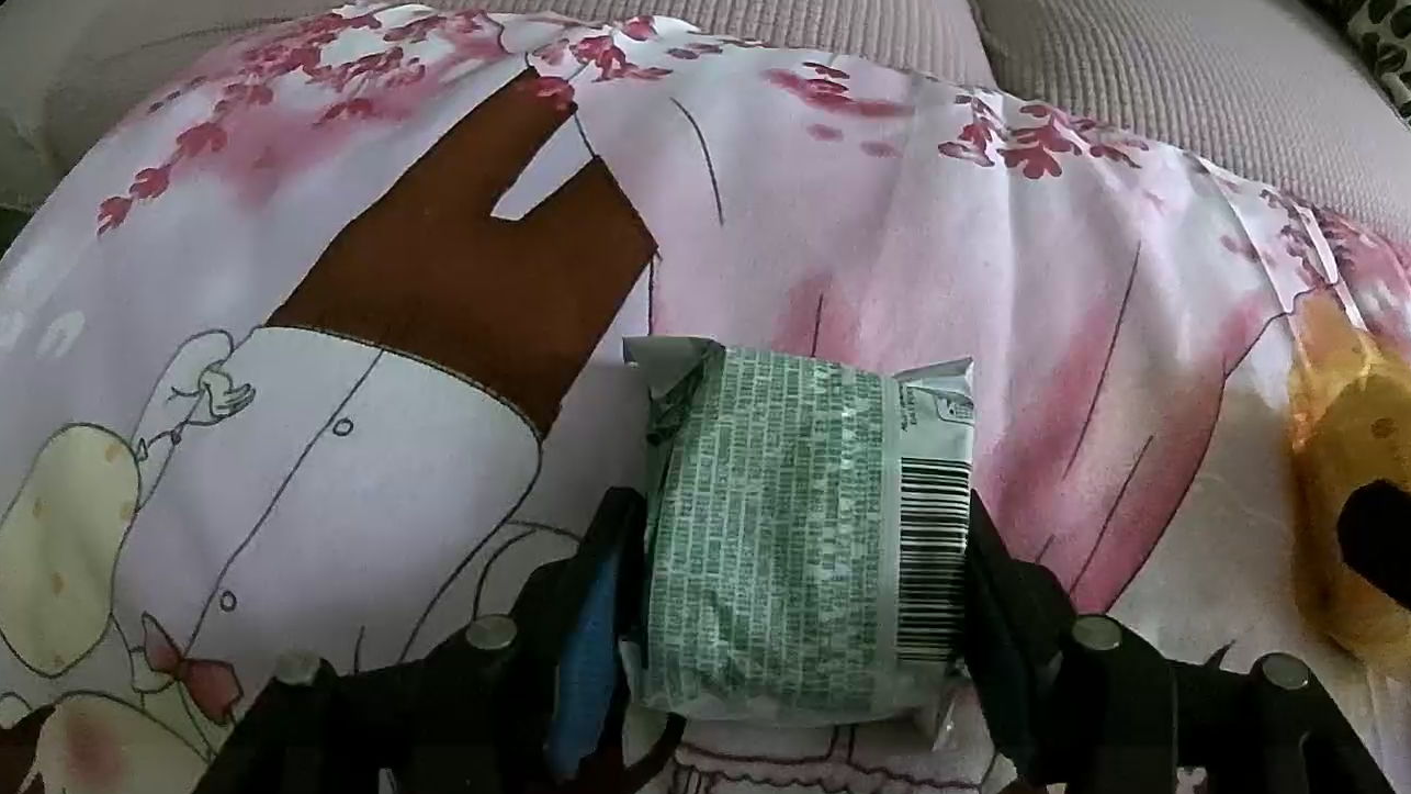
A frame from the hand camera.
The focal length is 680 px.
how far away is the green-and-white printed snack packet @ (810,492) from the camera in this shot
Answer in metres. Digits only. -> 0.100
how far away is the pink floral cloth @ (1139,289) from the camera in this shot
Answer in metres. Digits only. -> 0.178
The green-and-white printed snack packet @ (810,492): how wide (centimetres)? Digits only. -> 4.8
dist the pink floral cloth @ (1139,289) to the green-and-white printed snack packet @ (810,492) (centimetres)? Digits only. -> 13.2
